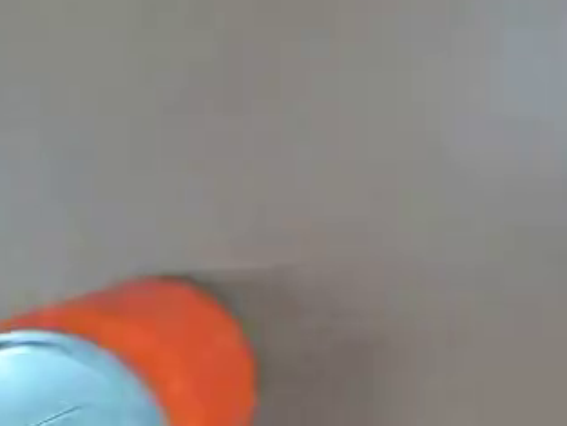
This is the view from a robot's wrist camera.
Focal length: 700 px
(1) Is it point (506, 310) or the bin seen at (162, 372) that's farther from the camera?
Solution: point (506, 310)
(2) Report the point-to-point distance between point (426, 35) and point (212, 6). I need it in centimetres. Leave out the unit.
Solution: 18.0
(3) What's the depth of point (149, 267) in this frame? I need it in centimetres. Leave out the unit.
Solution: 62.6
